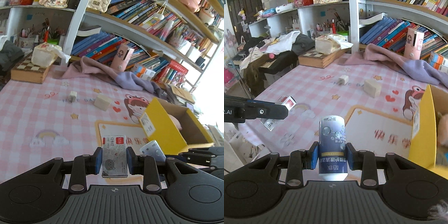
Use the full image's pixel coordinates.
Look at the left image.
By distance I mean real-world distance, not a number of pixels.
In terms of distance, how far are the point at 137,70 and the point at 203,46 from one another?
0.592 m

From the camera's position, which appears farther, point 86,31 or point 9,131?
point 86,31

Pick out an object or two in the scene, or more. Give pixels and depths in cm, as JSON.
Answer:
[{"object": "pink checked tablecloth", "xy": [29, 120], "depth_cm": 30.2}, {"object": "open yellow cardboard box", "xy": [165, 127], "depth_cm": 37.3}, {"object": "chessboard case", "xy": [29, 70], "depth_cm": 39.5}, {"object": "tissue pack", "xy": [44, 55], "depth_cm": 41.6}, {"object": "cream block", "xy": [102, 103], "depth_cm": 45.2}, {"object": "pink cylinder", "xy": [122, 58], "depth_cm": 65.7}]

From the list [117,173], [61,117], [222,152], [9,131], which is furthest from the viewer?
[61,117]

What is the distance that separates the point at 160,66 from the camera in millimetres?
829

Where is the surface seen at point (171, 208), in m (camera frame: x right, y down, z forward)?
(0.026, 0.042, 0.040)

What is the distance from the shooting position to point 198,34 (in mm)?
648

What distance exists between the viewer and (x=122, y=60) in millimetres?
661

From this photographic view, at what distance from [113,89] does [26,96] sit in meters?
0.395

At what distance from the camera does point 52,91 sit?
0.437 metres

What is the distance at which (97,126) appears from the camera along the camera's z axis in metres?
0.395

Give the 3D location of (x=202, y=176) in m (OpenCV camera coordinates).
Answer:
(0.055, 0.038, 0.056)

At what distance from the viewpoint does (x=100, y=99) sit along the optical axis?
447 millimetres

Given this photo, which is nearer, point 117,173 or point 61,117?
point 117,173

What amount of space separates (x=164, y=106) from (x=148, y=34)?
43.2 centimetres

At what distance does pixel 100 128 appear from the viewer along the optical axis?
391mm

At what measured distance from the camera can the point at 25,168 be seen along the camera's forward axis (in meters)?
0.210

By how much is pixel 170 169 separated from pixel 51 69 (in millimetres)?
628
